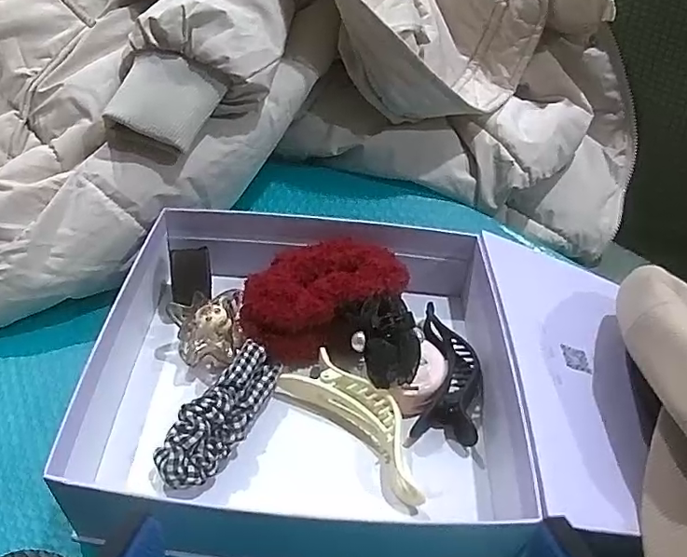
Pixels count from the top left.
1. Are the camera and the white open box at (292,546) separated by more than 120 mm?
Yep
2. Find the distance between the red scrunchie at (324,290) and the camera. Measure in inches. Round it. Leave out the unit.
14
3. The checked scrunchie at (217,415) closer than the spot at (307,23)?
Yep
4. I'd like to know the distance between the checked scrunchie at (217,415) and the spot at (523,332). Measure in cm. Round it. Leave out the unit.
18
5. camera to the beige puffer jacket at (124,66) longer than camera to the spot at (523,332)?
Yep
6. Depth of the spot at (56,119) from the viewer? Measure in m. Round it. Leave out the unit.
0.38
